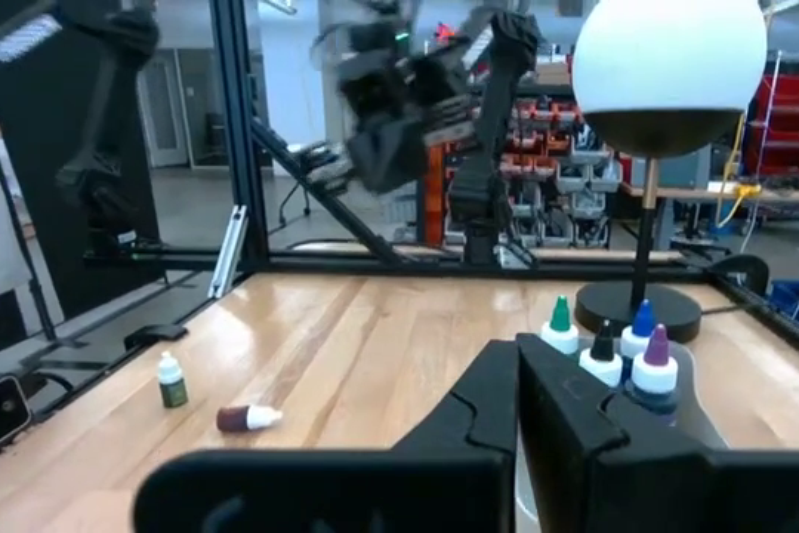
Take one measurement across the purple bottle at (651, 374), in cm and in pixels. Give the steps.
Physical size ≈ 2.7 cm
Opposite edges: (632, 374), (676, 374)
Size in pixels = 676 - 632 = 44 px
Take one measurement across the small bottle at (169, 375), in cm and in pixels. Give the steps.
Physical size ≈ 4.9 cm
Opposite edges: (165, 351), (176, 406)
Size in pixels = sqrt((176 - 165)^2 + (406 - 351)^2) = 56 px
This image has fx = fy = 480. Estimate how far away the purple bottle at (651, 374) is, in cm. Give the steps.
Depth = focal length * physical size / size in pixels = 480 * 2.7 / 44 = 29.5 cm
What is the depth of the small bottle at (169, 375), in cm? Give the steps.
Depth = focal length * physical size / size in pixels = 480 * 4.9 / 56 = 42.0 cm
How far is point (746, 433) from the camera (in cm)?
39.5
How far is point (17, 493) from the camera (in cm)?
31.9
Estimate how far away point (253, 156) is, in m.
0.698
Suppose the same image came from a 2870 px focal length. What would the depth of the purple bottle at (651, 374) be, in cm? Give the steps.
Depth = focal length * physical size / size in pixels = 2870 * 2.7 / 44 = 176.1 cm
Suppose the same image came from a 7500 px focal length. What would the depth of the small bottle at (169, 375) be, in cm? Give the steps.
Depth = focal length * physical size / size in pixels = 7500 * 4.9 / 56 = 656.2 cm
